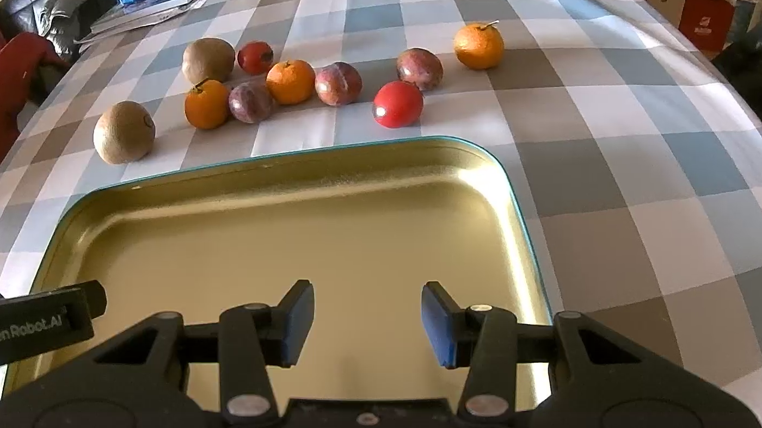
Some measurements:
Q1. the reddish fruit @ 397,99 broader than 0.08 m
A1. No

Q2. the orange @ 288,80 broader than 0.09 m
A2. No

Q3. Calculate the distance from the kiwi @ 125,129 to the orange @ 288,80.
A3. Approximately 0.144 m

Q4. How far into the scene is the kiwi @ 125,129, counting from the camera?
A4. Approximately 0.291 m

